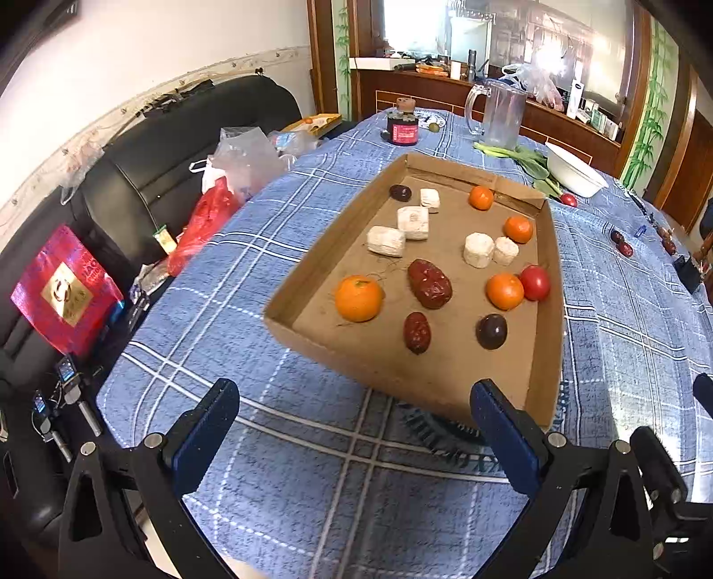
**Find the depth of the surface at (315, 271). Answer in meters.**
around 0.227 meters

**Find the depth of the surface at (280, 114). Answer in meters.**
around 1.037 meters

**Find the depth of the surface at (528, 126). Answer in meters.**
around 0.714 meters

**Find the depth of the surface at (161, 365). Answer in meters.**
around 0.172 meters

